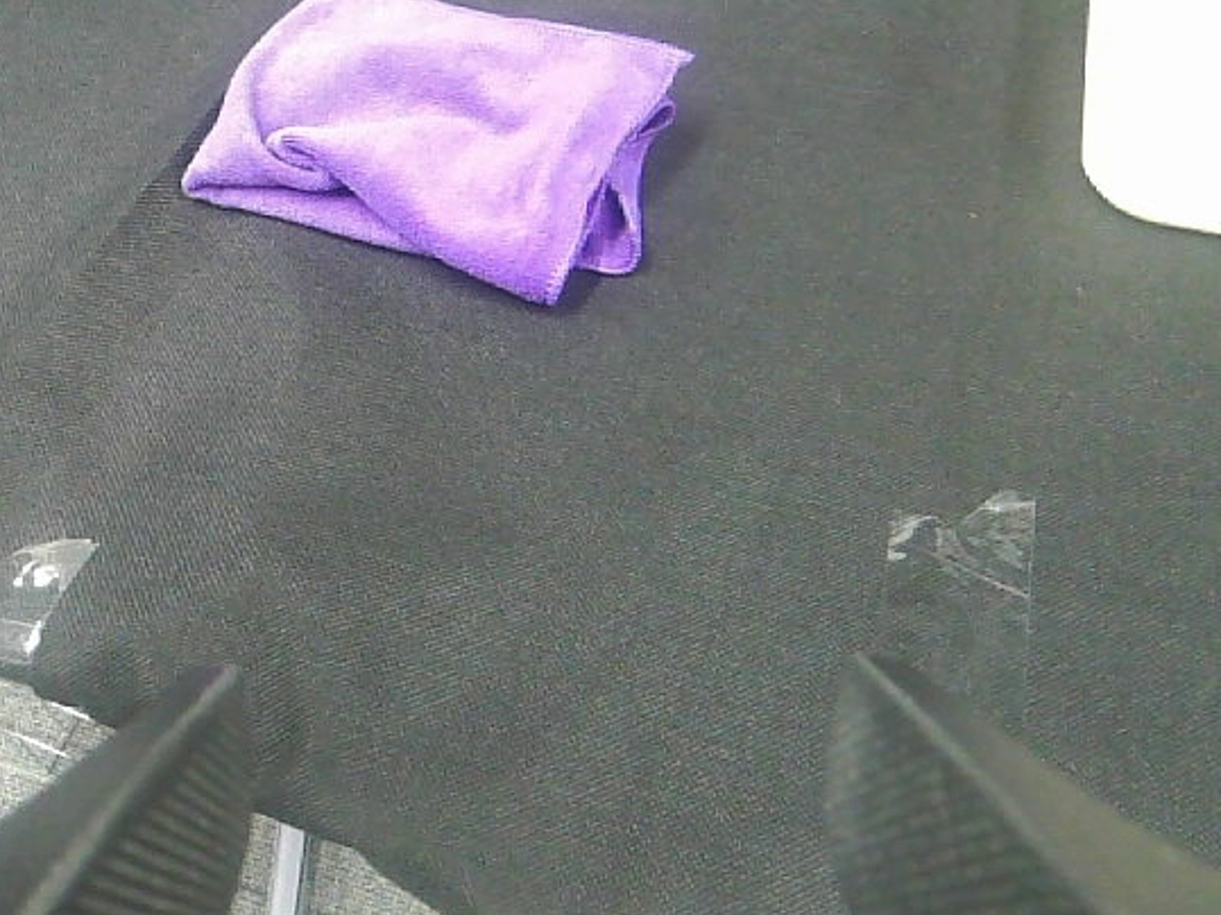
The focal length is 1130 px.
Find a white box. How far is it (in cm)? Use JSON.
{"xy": [1179, 82], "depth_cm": 47.9}
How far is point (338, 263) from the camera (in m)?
0.447
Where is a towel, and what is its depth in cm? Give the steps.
Pixel: (445, 137)
Edge pixels: (232, 77), (640, 183)
Size in pixels = √((640 − 232)² + (183 − 77)²) = 422 px
Real size ≈ 18.1 cm
Depth = focal length × real size ÷ size in pixels = 1130 × 18.1 ÷ 422 = 48.5 cm
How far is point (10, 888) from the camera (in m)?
0.076
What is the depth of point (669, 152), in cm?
47.8
